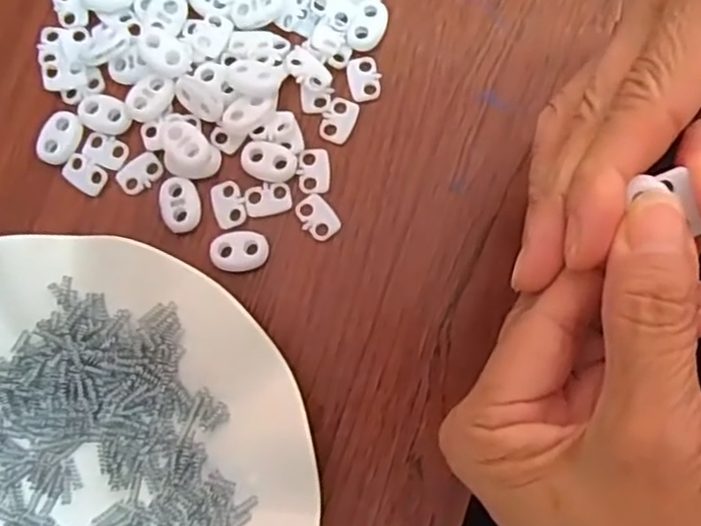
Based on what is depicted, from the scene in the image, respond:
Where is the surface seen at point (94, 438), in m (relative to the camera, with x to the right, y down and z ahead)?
(-0.096, 0.066, 0.251)

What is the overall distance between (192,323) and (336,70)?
119 millimetres

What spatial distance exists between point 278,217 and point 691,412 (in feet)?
0.551

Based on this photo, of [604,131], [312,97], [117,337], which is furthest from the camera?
[312,97]

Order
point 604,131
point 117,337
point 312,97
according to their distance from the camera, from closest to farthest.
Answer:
point 604,131, point 117,337, point 312,97

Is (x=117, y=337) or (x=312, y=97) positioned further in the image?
(x=312, y=97)

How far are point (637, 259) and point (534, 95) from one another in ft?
0.427

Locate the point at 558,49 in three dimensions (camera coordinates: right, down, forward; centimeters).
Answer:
(8.6, -8.8, 27.8)

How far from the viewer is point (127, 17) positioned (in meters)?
0.285

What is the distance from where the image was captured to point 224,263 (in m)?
0.264

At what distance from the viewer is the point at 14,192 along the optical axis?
27.5 cm

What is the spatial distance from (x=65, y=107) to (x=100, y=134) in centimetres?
2.0

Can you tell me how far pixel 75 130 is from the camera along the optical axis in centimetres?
27.8

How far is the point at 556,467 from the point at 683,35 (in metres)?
0.111

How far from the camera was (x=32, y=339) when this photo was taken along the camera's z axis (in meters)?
0.253

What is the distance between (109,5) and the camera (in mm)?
284

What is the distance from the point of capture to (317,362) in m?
0.262

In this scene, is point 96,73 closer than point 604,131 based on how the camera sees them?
No

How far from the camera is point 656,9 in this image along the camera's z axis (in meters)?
0.183

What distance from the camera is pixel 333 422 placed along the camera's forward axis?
259 millimetres

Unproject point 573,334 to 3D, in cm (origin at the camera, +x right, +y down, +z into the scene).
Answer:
(5.9, 1.9, 17.9)
